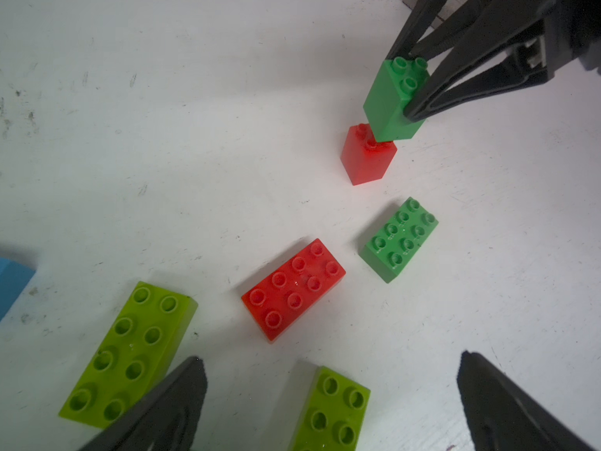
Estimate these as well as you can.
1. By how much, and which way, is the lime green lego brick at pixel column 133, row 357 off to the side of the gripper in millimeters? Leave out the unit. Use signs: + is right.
-105
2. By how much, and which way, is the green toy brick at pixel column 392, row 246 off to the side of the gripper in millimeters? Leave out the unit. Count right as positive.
+43
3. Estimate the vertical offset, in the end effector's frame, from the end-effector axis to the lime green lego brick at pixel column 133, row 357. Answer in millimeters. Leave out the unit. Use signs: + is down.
+33
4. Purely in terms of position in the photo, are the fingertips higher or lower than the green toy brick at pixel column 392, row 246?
Lower.
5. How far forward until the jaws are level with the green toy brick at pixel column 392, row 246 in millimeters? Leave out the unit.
105
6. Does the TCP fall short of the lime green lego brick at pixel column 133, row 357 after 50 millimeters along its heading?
No.
